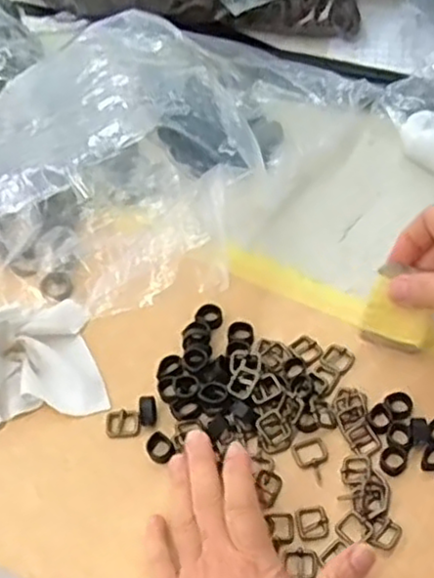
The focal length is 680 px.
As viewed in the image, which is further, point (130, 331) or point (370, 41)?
point (370, 41)

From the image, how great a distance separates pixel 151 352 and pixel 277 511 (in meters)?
0.155

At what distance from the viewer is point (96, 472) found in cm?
45.4

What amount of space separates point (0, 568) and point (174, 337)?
19.8 centimetres

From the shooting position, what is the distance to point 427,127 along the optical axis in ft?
1.993

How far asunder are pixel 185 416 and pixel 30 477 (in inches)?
4.28

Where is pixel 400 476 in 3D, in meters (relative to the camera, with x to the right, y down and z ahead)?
(0.119, 0.121, 0.422)

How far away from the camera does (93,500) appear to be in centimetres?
44.0

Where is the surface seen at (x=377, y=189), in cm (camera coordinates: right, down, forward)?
(13.9, -8.1, 60.9)

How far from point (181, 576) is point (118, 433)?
12.5cm

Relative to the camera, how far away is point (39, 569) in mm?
409

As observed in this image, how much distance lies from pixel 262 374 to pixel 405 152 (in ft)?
0.864

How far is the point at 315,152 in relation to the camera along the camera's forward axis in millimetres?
651

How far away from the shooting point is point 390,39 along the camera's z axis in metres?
0.731

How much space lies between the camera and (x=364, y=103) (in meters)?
0.642

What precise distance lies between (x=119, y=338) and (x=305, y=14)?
400 mm

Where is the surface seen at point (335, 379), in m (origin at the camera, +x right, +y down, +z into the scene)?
(0.085, 0.065, 0.482)

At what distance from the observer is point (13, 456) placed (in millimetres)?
467

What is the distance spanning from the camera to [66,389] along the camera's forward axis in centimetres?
49.1
